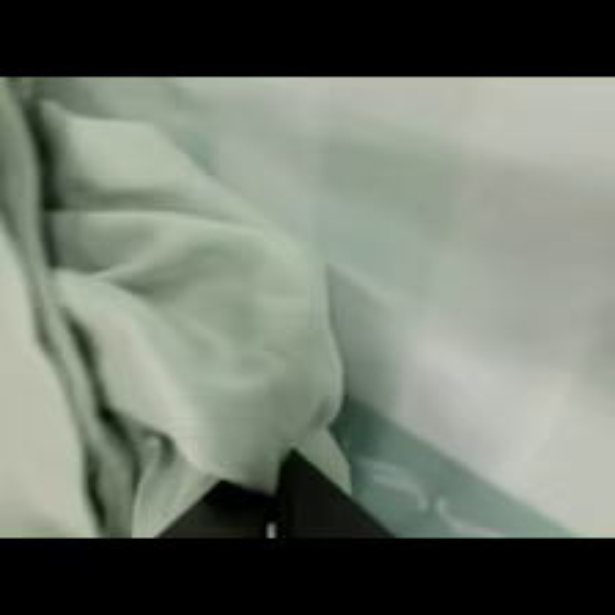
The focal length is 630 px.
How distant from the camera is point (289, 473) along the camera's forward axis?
6.62 inches

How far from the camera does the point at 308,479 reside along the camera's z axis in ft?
0.538

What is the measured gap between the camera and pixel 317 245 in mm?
183

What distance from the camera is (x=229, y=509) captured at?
143mm

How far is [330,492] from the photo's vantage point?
15.6 cm
